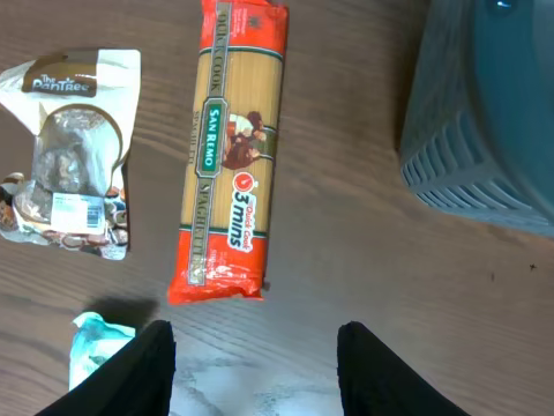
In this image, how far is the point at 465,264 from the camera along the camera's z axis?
380mm

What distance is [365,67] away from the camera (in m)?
0.399

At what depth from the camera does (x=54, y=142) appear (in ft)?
1.204

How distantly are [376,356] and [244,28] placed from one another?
0.366 m

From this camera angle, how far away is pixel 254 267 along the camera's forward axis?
0.361 meters

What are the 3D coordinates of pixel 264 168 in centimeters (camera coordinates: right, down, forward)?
(-1.2, -3.9, 36.8)

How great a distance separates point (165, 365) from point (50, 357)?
15.30 inches

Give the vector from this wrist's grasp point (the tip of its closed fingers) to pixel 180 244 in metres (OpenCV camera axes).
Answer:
(-0.089, 0.002, 0.270)

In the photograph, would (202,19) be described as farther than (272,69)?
Yes

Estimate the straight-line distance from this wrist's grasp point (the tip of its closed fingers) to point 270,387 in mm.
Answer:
317

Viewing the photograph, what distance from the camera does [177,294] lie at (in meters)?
0.364

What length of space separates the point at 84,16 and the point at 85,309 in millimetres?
329

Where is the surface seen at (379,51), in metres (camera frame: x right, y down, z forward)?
(0.107, -0.165, 0.400)

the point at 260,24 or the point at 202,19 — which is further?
the point at 202,19

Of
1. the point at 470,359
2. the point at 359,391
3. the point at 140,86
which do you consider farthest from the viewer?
the point at 140,86

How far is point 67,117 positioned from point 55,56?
8.5cm

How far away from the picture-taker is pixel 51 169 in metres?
0.362

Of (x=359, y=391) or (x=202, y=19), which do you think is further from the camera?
(x=202, y=19)

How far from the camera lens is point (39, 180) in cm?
35.8

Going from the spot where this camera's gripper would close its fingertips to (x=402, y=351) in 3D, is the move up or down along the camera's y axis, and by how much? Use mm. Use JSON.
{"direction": "down", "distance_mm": 108}

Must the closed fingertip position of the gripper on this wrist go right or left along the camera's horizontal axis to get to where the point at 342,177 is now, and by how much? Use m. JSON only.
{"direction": "right", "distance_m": 0.073}

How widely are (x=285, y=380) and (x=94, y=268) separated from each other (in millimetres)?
233

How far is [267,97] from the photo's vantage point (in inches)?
14.67

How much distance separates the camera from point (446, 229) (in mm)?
383

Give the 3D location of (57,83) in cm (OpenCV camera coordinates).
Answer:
(-22.9, -12.9, 37.5)

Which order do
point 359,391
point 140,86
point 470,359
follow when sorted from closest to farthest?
point 359,391, point 470,359, point 140,86

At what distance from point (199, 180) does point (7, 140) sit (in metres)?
0.238
